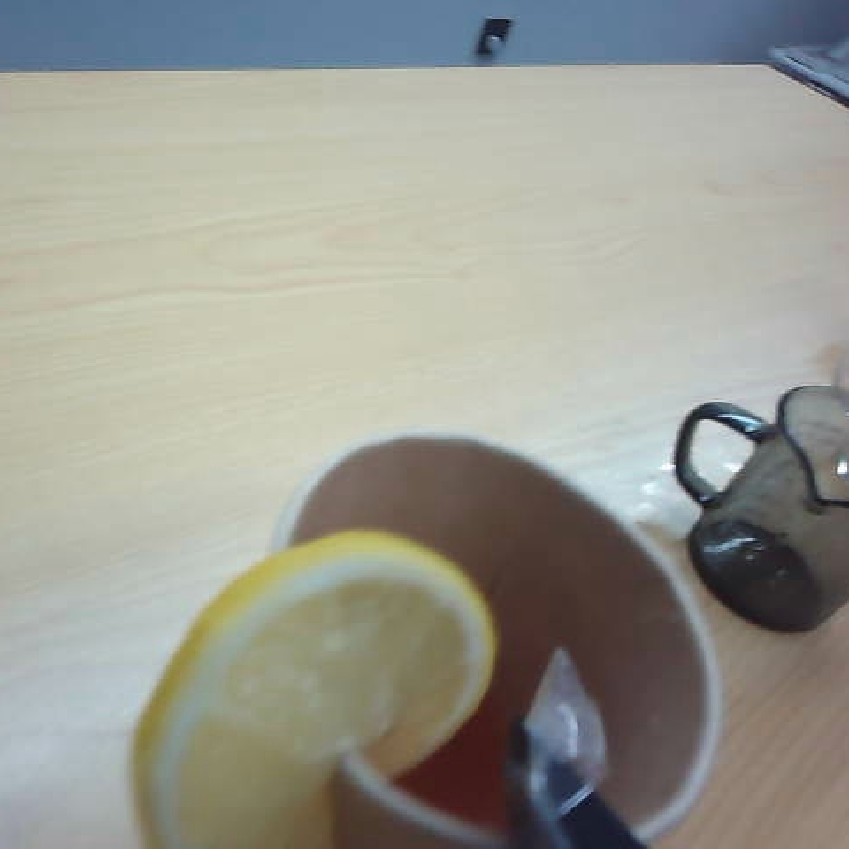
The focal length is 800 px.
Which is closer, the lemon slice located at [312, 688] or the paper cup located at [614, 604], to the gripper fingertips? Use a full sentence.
Of the lemon slice located at [312, 688] and the paper cup located at [614, 604], the one closer to the gripper's fingertips is the lemon slice.
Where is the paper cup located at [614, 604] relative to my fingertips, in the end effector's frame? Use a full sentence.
The TCP reaches the paper cup located at [614, 604] after a tool-frame translation of 6.5 cm right, 2.1 cm down and 4.9 cm forward.
